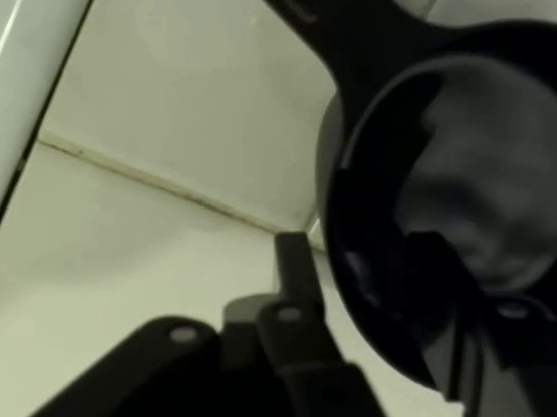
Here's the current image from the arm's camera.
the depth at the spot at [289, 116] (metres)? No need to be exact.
Approximately 0.20 metres.

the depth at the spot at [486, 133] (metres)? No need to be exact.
Approximately 0.20 metres.

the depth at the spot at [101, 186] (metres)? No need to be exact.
Approximately 0.20 metres.

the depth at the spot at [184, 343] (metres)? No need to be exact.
Approximately 0.12 metres.

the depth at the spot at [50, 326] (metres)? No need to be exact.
Approximately 0.21 metres.

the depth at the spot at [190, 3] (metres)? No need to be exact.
Approximately 0.19 metres.

